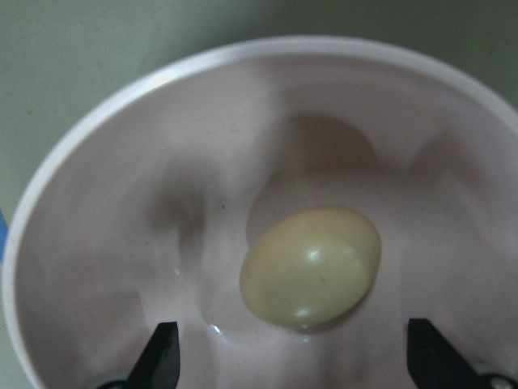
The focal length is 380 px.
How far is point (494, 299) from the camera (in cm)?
11.9
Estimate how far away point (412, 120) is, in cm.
10.6
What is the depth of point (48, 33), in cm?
13.5
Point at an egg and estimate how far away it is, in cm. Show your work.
Location: (312, 265)
Edge pixels: (243, 301), (378, 233)
Apparent size = sqrt((378 - 243)^2 + (301 - 233)^2) = 151 px
Physical size ≈ 5.8 cm
Distance from the camera = focal length * physical size / apparent size = 380 * 5.8 / 151 = 14.6 cm
